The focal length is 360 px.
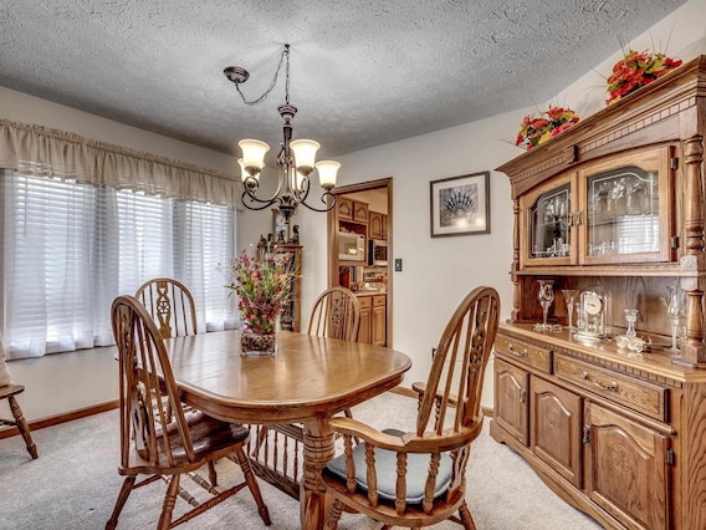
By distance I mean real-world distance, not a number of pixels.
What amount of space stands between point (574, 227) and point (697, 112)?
0.73 m

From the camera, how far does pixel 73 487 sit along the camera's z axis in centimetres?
192

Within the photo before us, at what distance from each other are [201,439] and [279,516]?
0.57m

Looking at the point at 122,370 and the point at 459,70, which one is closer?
the point at 122,370

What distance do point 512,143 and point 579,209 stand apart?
46.7 inches

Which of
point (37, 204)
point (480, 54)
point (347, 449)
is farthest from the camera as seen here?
point (37, 204)

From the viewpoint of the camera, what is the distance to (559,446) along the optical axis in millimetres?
1880

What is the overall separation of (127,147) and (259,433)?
8.78ft

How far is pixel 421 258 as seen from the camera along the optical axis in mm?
3459

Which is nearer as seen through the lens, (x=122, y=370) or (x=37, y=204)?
(x=122, y=370)

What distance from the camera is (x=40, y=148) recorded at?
2.59m

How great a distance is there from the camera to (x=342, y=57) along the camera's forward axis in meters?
2.16

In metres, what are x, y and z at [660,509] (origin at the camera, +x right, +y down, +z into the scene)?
(1.15, 0.91, 1.39)

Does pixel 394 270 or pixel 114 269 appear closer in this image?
pixel 114 269

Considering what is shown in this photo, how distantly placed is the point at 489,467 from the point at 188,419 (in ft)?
5.74

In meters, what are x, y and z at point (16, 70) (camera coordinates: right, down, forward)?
(-2.15, -1.24, 2.26)

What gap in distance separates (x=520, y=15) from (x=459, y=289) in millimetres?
2004

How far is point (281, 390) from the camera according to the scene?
1.30 meters

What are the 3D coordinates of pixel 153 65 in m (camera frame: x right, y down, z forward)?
(-1.23, -1.23, 2.20)

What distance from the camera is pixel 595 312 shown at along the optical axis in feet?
6.56

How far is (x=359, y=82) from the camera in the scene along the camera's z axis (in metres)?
2.46

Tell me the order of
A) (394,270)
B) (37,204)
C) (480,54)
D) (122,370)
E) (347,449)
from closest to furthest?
(347,449)
(122,370)
(480,54)
(37,204)
(394,270)

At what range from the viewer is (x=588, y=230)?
6.35 feet
